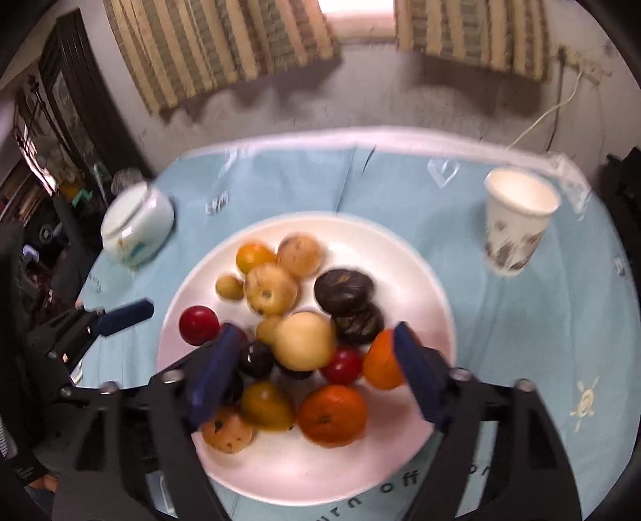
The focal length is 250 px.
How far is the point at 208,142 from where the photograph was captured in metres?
0.99

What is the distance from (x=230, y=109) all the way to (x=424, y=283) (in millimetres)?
1013

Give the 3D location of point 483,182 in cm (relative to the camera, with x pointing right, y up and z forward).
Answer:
(20.9, 10.0, 24.6)

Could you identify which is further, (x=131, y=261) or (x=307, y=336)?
(x=131, y=261)

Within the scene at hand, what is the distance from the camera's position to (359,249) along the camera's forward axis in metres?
0.22

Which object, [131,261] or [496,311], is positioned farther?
[131,261]

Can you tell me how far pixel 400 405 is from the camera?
0.15 metres

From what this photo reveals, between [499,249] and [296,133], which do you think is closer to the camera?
[499,249]

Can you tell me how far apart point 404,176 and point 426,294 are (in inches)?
6.84

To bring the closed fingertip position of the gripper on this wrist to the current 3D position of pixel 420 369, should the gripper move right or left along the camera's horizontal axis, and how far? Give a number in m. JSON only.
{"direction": "right", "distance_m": 0.038}

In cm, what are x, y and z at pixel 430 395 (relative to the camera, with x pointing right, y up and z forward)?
(3.9, -4.6, 6.9)

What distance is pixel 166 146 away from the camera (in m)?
1.04

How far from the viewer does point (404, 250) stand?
0.19m

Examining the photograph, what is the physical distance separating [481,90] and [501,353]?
798mm

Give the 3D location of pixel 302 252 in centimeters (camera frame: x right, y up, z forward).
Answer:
(-1.3, 0.8, 21.2)

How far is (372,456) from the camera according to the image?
12.5cm

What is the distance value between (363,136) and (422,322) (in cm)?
30.2

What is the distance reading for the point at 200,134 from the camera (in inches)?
37.39

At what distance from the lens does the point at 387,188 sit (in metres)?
0.28

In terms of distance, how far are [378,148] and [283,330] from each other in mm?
292

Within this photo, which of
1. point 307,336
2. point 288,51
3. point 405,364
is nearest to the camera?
point 405,364

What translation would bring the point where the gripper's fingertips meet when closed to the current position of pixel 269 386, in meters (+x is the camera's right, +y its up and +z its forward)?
(-0.033, -0.048, 0.020)

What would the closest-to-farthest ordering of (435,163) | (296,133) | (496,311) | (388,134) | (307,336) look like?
(307,336), (496,311), (435,163), (388,134), (296,133)

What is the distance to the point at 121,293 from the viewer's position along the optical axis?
288mm

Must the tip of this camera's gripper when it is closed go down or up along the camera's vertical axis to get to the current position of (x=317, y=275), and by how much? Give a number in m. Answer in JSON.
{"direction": "up", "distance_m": 0.025}

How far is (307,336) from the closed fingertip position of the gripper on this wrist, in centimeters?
2.0

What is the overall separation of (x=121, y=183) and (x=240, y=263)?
1.02 metres
